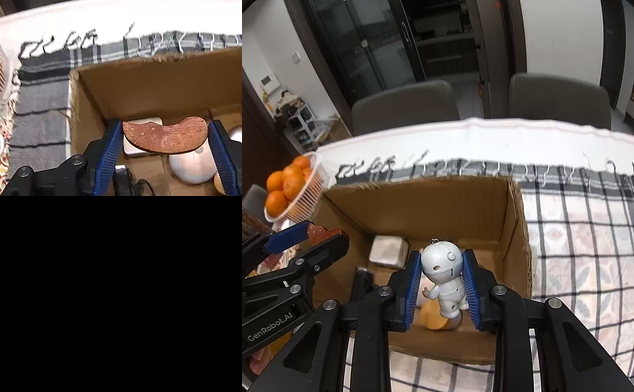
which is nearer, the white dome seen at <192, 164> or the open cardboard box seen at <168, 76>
the open cardboard box
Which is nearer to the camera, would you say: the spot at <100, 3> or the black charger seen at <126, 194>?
the black charger seen at <126, 194>
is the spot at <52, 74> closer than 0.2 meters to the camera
no
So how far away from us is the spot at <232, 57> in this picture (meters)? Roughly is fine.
approximately 0.16 meters
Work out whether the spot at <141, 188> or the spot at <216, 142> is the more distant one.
the spot at <141, 188>
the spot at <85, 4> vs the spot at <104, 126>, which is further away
the spot at <85, 4>
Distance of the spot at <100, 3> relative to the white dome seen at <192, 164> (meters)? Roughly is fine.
approximately 0.43 meters
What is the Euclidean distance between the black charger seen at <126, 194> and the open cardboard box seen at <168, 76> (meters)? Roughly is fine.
approximately 0.15 meters
